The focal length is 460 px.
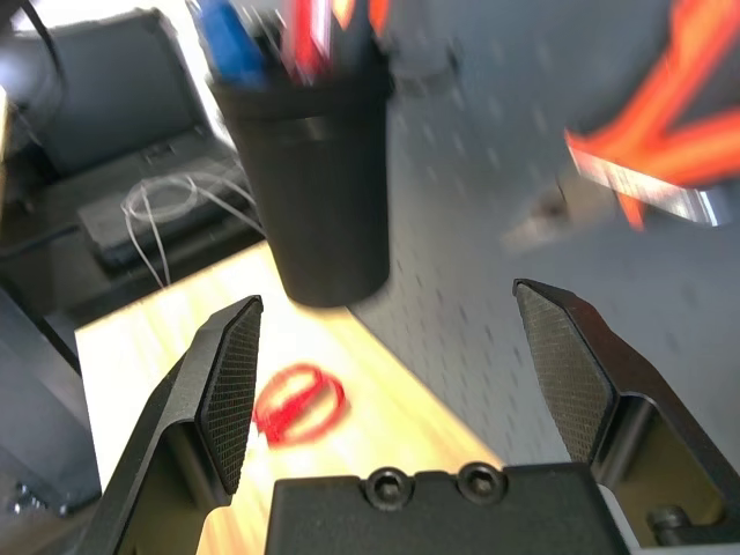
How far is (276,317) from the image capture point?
530 mm

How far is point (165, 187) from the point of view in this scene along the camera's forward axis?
3.161 ft

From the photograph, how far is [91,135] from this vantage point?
140.6 centimetres

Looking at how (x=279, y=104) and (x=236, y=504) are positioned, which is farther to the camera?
(x=236, y=504)

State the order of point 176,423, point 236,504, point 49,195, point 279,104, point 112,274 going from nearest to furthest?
point 176,423 → point 279,104 → point 236,504 → point 112,274 → point 49,195

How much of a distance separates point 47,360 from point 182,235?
0.321 meters

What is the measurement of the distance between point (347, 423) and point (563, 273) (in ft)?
0.837

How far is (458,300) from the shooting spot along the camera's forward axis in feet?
1.044

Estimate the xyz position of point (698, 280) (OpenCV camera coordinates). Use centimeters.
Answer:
(12.8, 0.1, 17.3)

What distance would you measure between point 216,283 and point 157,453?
0.547m

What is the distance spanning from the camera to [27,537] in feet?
3.344

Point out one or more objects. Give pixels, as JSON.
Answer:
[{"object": "orange-and-black-handled pliers", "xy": [664, 145]}]

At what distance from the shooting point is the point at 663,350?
202mm

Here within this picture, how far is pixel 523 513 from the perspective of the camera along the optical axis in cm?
5.8

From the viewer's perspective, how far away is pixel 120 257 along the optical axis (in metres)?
0.852

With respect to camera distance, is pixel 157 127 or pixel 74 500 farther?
pixel 157 127

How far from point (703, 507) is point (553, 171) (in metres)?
0.165

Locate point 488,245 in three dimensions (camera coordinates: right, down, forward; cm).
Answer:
(7.2, -1.9, 26.7)
